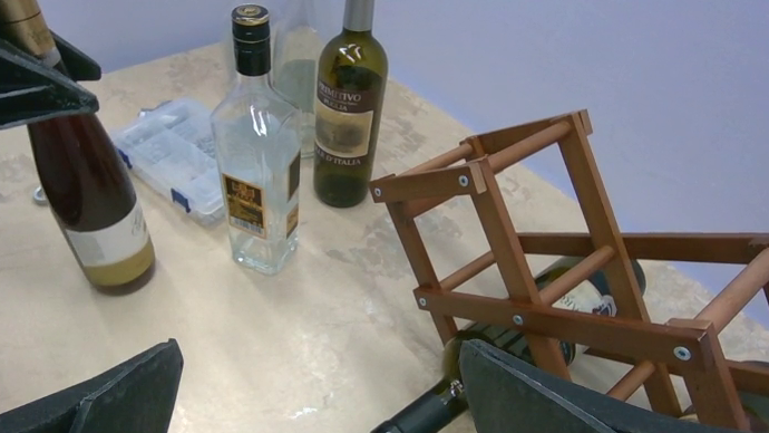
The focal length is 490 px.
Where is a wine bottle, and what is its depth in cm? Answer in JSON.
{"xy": [436, 409], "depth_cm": 35.6}
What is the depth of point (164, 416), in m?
0.13
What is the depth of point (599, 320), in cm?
28.3
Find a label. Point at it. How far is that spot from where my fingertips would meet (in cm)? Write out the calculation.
Where the fingertips would meet: pixel (320, 351), depth ≈ 14.6 cm
Label: pixel (105, 247), depth ≈ 45.7 cm
Ahead = object depth − fingertip depth = 45.7 − 14.6 = 31.1 cm
Right of the fingertips ≈ -20.9 cm
Down from the fingertips ≈ -2.1 cm
Distance = √(ahead² + right² + down²) = √(31.1² + (-20.9)² + (-2.1)²) = 37.5 cm
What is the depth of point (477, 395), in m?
0.13
